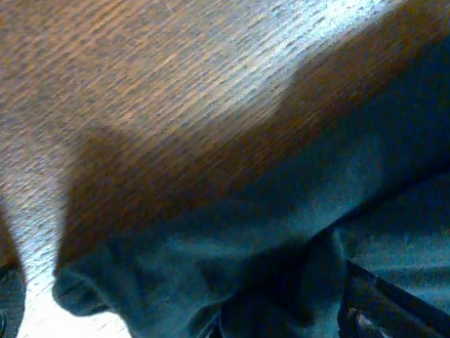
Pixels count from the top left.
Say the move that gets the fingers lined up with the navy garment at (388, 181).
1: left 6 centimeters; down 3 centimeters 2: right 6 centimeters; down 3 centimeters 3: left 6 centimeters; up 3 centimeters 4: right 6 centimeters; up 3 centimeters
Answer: 4
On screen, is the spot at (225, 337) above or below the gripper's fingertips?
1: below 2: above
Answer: 1
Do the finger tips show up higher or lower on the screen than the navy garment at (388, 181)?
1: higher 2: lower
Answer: 2
